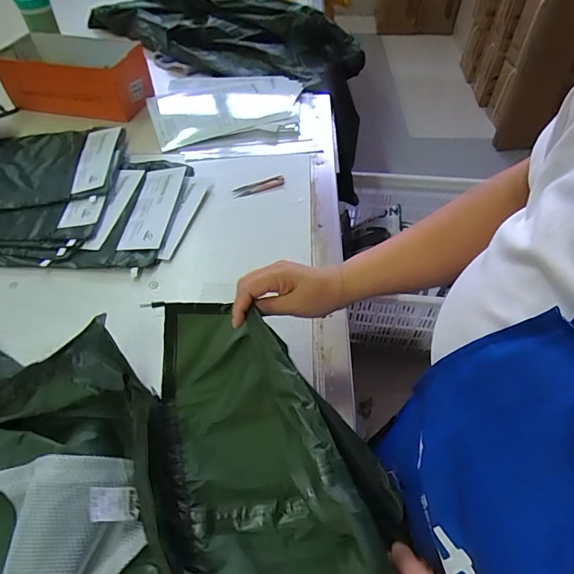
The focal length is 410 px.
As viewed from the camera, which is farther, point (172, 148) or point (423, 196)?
point (423, 196)

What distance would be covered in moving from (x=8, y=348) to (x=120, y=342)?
0.155 meters

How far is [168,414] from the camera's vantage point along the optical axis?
1.503 ft

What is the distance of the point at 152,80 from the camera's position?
97.5cm

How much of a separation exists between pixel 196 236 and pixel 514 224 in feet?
1.778

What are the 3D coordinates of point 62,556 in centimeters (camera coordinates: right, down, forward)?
(-20.1, 24.2, 36.3)

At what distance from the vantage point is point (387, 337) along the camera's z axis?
144.9 cm

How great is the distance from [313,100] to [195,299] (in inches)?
27.90

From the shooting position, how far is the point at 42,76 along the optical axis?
87.5 centimetres

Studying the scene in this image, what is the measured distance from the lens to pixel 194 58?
1107 millimetres

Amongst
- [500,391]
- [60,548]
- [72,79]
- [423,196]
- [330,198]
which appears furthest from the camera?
[423,196]

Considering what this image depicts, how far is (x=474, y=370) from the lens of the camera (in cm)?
21.2

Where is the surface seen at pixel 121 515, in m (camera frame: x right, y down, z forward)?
(-0.162, 0.224, 0.397)

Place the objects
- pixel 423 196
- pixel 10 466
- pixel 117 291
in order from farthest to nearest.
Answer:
pixel 423 196
pixel 117 291
pixel 10 466

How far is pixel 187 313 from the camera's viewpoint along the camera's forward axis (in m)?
0.478

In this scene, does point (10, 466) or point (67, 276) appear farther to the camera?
point (67, 276)

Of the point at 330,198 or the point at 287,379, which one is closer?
the point at 287,379

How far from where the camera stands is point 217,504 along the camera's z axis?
1.377ft

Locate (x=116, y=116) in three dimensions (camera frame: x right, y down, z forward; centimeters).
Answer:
(-40.1, -40.1, 97.6)

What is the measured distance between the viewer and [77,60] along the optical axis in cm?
100.9

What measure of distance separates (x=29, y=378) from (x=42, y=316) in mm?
171

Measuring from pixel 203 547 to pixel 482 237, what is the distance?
0.403 metres

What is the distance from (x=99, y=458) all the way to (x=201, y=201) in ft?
1.577
